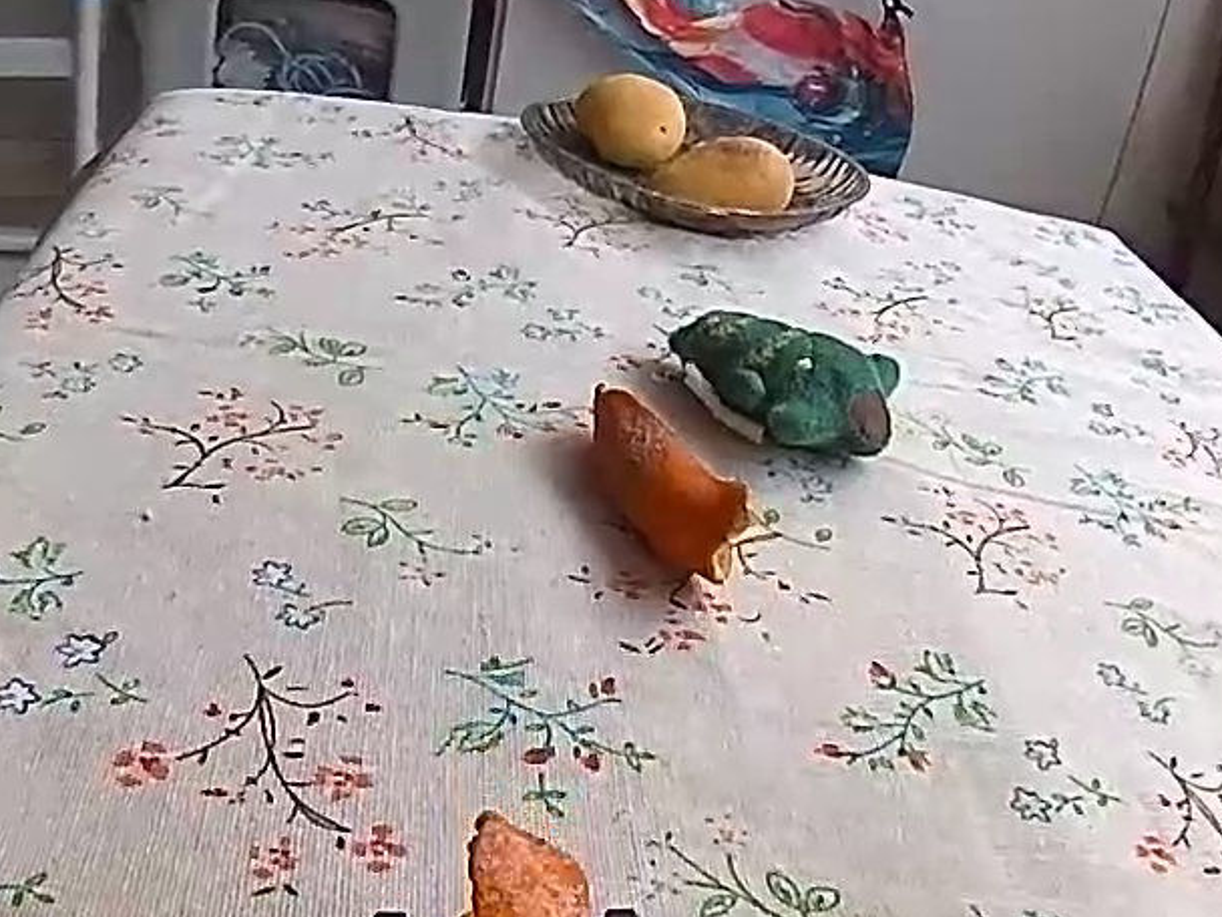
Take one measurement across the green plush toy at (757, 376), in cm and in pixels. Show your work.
Actual span: about 6.6 cm
Edge pixels: (670, 350), (889, 417)
Span in the image = sqrt((889 - 670)^2 + (417 - 350)^2) = 229 px
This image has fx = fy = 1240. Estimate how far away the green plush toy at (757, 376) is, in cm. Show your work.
Distance = focal length * actual span / span in the image = 1240 * 6.6 / 229 = 35.7 cm
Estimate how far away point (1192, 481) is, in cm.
37.4
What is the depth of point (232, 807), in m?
0.206
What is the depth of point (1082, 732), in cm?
25.7
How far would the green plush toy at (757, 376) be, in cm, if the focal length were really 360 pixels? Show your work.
Distance = focal length * actual span / span in the image = 360 * 6.6 / 229 = 10.4 cm
